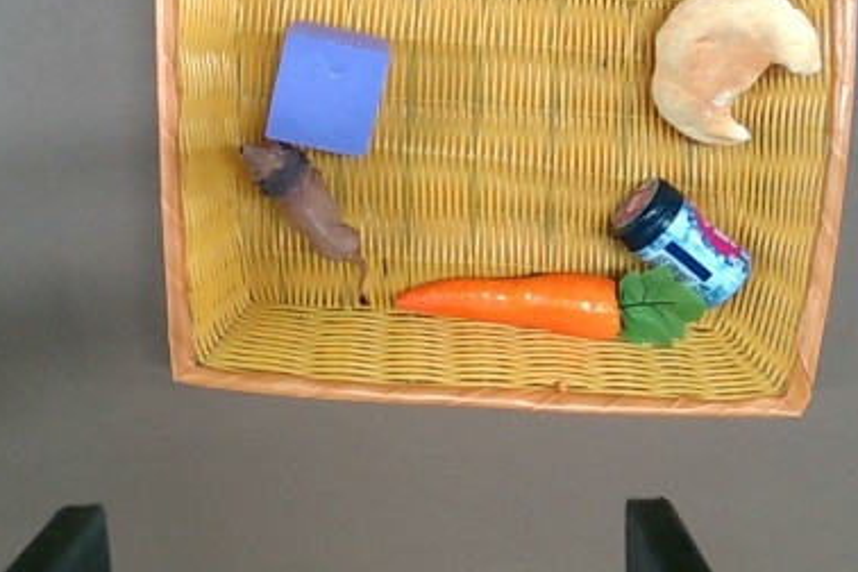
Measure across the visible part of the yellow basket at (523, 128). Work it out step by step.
Real size ≈ 39.3 cm
Edge pixels: (161, 140), (843, 182)
Apparent size = √((843 − 161)² + (182 − 140)²) = 683 px
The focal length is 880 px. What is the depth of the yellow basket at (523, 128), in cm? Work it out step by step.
Distance from the camera = focal length × real size / apparent size = 880 × 39.3 / 683 = 50.6 cm
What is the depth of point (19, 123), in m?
0.56
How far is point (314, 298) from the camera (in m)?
0.58
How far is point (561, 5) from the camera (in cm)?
54.5
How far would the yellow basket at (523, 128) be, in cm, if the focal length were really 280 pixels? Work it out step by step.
Distance from the camera = focal length × real size / apparent size = 280 × 39.3 / 683 = 16.1 cm
